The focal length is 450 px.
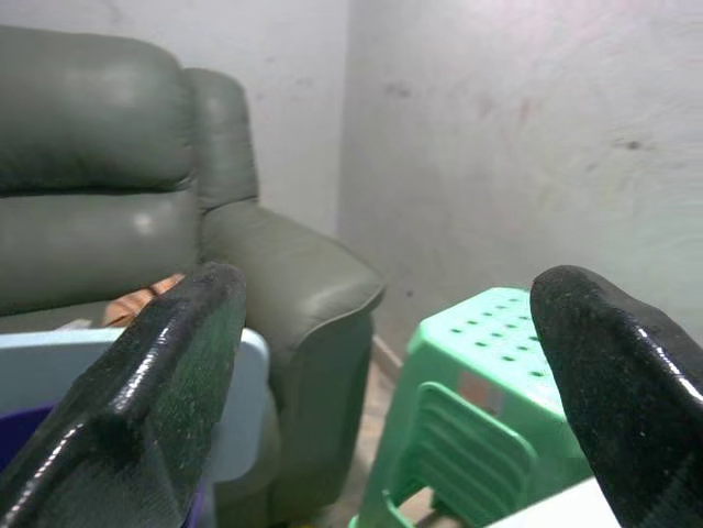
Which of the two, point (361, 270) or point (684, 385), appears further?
point (361, 270)

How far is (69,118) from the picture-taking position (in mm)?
906

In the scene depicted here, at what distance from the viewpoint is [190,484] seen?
0.242 feet

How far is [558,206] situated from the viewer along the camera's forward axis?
791 mm

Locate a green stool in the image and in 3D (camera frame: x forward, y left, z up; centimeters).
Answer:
[483, 406], at (55.2, -16.4, -18.0)

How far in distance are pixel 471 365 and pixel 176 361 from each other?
0.539m

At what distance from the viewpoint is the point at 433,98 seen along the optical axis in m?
1.042

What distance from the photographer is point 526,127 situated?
0.830 meters

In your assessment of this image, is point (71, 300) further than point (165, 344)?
Yes

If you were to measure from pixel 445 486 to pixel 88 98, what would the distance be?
0.993 m

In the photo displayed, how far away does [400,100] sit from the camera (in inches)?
45.93

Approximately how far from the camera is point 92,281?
3.039ft

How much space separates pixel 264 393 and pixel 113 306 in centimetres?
47.7

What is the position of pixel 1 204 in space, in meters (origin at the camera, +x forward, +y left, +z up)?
(0.906, 0.717, 0.118)

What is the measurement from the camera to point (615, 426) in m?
0.071

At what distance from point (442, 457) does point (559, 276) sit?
0.595 m

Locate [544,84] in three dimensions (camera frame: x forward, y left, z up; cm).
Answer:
(79.2, -34.5, 31.7)

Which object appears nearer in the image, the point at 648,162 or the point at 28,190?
the point at 648,162
